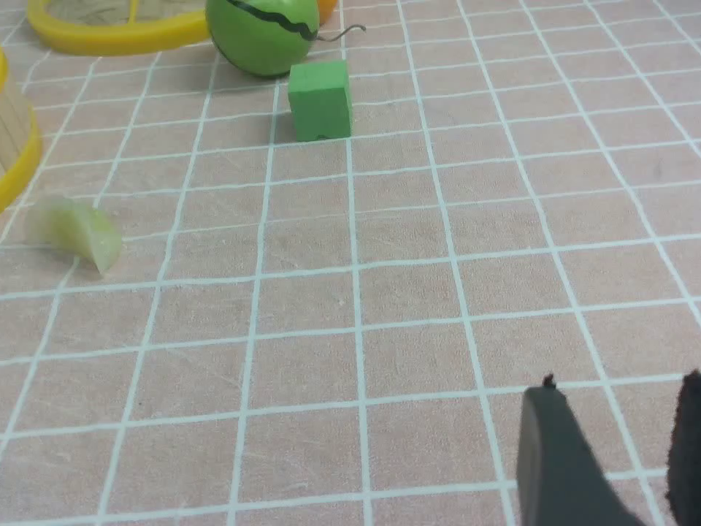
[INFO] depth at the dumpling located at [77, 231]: 13.4 inches
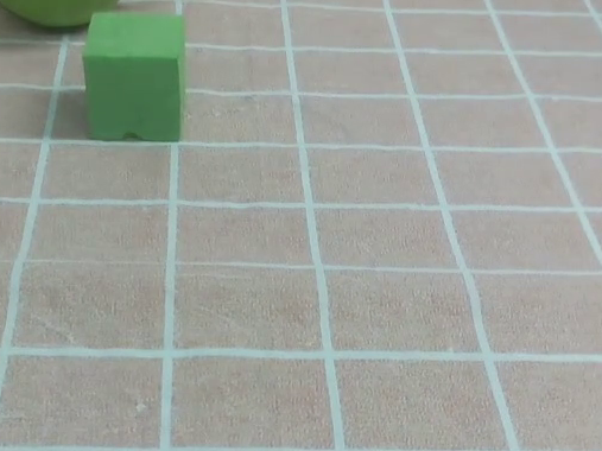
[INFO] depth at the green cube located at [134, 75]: 15.4 inches
